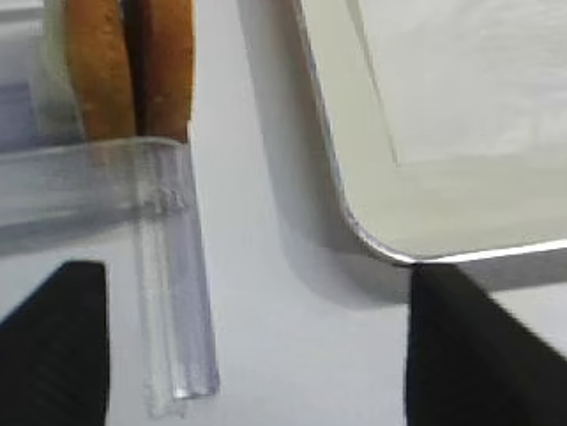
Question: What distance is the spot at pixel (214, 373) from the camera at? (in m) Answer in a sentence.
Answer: From where the picture was taken, the spot at pixel (214, 373) is about 0.322 meters away.

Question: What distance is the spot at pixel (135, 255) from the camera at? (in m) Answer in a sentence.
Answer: From where the picture was taken, the spot at pixel (135, 255) is about 0.338 meters away.

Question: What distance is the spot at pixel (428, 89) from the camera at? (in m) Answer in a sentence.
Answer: From where the picture was taken, the spot at pixel (428, 89) is about 0.381 meters away.

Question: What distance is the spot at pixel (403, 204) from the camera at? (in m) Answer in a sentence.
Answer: From where the picture was taken, the spot at pixel (403, 204) is about 0.356 meters away.

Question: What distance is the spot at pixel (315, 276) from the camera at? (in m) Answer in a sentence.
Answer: From where the picture was taken, the spot at pixel (315, 276) is about 0.342 meters away.

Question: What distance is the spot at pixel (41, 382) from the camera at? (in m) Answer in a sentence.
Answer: From where the picture was taken, the spot at pixel (41, 382) is about 0.089 meters away.

